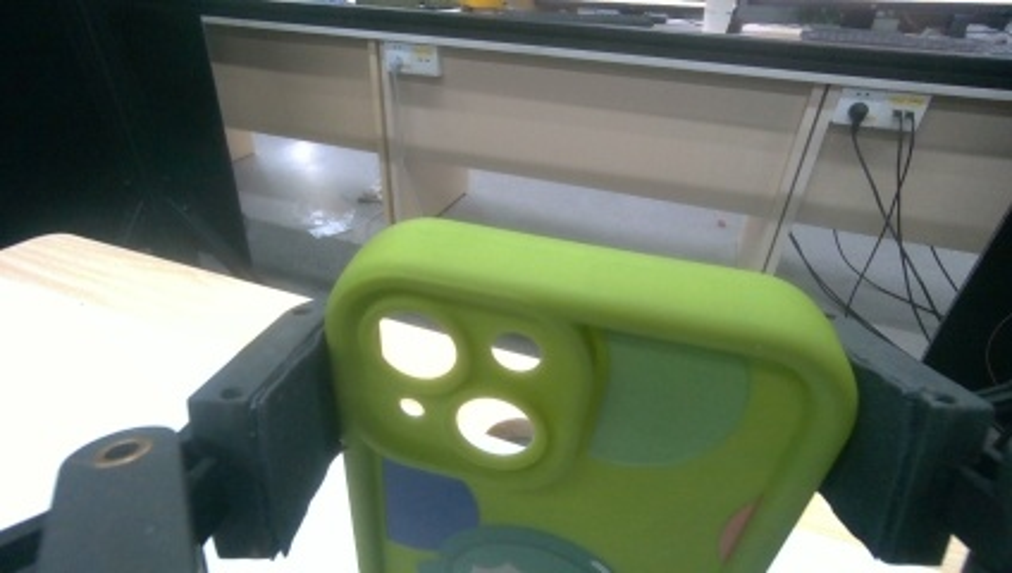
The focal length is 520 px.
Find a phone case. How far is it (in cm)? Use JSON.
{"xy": [602, 435], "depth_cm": 8.0}
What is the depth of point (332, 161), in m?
2.52
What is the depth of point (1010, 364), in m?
1.02
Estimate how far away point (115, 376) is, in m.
0.33
